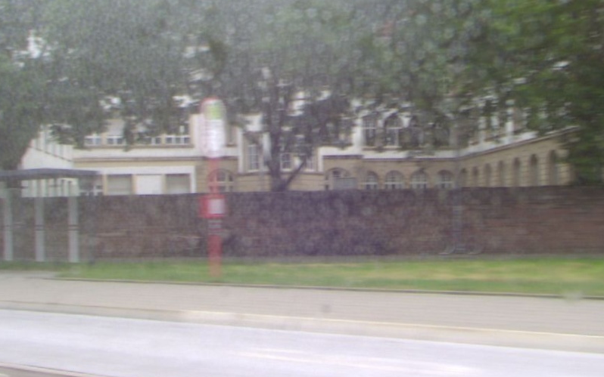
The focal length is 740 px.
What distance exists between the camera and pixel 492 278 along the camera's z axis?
46.2ft

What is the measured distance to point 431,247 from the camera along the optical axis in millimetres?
26498

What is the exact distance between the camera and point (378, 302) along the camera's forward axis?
11.6 meters

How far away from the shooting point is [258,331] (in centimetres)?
1024

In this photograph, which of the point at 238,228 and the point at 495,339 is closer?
the point at 495,339

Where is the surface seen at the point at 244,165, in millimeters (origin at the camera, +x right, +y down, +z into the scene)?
(-4409, -1627, 57198)

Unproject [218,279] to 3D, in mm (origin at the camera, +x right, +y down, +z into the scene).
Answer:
(-1658, 1766, 14729)

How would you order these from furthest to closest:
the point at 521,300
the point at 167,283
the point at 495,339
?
the point at 167,283 → the point at 521,300 → the point at 495,339

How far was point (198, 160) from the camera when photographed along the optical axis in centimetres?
5894

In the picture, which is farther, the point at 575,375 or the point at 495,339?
the point at 495,339

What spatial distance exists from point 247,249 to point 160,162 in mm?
33011

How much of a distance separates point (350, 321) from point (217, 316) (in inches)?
86.7

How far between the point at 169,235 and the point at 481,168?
36.9 meters

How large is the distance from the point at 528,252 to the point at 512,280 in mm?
13529

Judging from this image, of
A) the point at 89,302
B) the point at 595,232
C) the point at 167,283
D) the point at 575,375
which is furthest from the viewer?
the point at 595,232

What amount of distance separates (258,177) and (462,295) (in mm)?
44617

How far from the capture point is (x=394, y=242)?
1048 inches

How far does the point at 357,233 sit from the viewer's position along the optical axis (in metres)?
26.8

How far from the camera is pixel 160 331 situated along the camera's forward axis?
10.6 meters

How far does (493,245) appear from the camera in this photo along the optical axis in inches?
1037

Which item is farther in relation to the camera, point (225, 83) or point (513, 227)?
point (225, 83)

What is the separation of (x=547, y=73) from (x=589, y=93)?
7058mm

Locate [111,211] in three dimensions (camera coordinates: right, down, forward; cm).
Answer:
(-718, 85, 2806)
